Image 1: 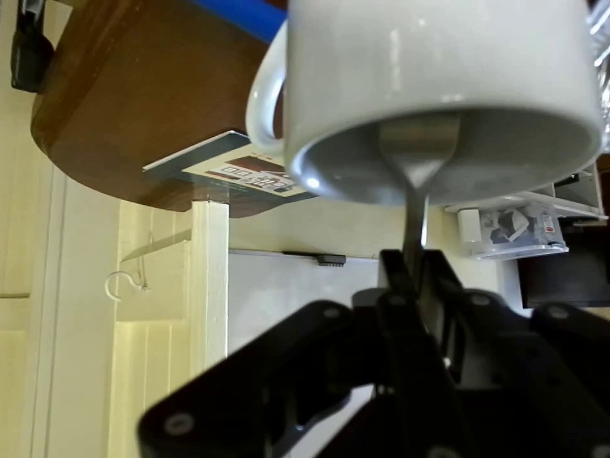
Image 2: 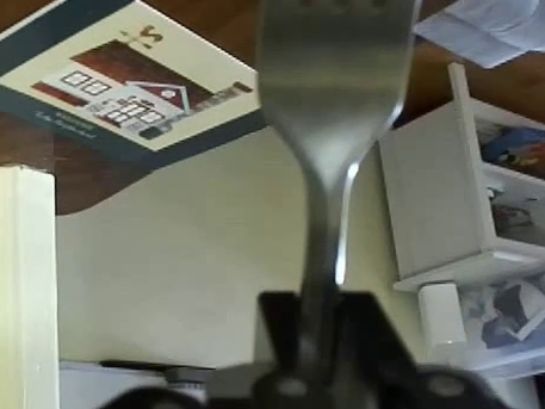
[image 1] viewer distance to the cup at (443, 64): 0.09 m
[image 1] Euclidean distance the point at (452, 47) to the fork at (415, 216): 0.07 m
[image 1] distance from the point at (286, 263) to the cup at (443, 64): 1.98 m
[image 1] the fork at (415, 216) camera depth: 0.15 m
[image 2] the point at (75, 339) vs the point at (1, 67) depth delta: 1.47 m
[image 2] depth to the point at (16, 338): 0.52 m
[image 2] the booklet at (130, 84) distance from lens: 0.48 m
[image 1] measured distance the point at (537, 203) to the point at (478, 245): 0.39 m
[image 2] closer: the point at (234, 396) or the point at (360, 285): the point at (234, 396)
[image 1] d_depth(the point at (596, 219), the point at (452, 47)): 2.87 m
